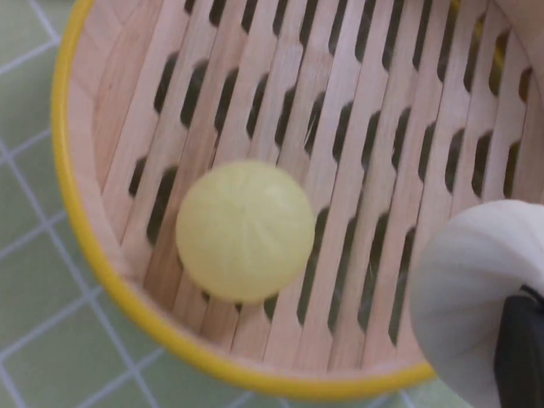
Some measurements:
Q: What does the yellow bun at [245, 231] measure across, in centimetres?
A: 5.7cm.
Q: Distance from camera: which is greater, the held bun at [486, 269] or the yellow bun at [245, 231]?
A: The yellow bun.
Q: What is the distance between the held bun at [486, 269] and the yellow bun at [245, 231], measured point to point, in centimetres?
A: 11.5cm.
